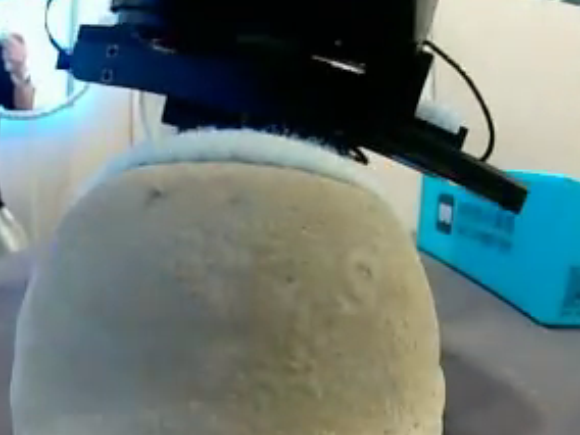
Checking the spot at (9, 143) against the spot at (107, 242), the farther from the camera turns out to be the spot at (9, 143).
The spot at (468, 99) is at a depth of 1.84 m.
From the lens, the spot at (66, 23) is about 1.70 m away.
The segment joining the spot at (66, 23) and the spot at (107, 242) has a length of 2.15 m.
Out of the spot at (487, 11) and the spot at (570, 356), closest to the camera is the spot at (570, 356).
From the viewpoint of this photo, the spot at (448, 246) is 0.58 m away.
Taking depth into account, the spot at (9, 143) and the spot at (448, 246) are 1.97 m apart.
